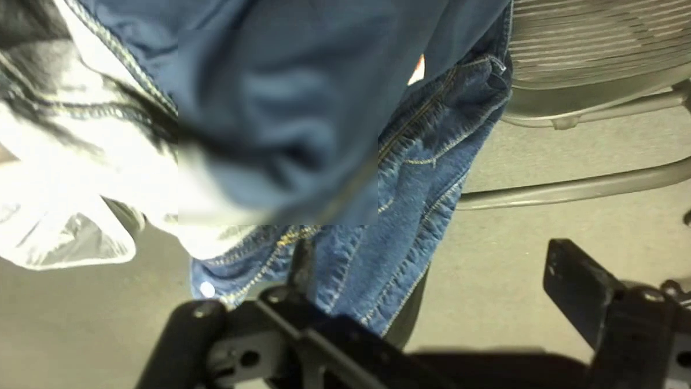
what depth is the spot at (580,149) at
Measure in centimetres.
132.8 centimetres

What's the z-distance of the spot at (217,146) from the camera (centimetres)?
20.7 centimetres

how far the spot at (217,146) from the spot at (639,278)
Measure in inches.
75.2 inches

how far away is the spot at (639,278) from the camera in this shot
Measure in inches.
64.8 inches

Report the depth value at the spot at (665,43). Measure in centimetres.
67.3 centimetres

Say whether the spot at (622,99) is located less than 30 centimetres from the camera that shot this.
No

